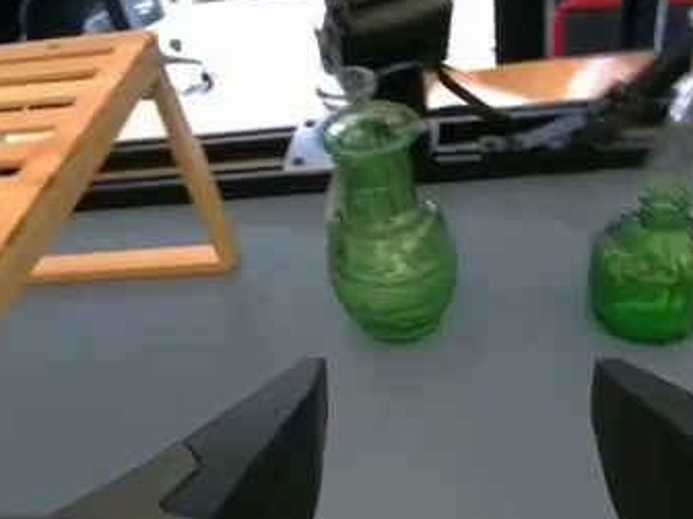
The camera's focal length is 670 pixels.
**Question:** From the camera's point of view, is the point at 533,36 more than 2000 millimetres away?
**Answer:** No

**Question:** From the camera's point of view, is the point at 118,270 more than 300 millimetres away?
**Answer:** Yes

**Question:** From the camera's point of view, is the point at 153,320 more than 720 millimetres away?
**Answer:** No

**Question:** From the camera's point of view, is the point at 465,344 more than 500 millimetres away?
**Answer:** No

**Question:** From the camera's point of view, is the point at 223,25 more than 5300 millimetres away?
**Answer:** No

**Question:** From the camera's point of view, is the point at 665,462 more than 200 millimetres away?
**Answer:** No

